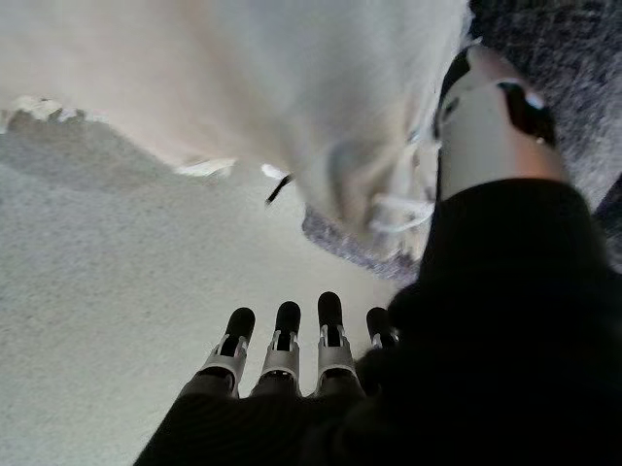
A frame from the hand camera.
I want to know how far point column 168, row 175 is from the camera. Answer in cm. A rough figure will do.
36 cm
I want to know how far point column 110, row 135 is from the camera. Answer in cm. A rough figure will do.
30 cm
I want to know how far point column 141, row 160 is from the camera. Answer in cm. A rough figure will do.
33 cm
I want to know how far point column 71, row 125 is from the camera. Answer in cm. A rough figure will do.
28 cm
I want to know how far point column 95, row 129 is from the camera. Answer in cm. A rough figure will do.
29 cm
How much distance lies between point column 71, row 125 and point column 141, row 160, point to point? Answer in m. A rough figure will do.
0.07 m
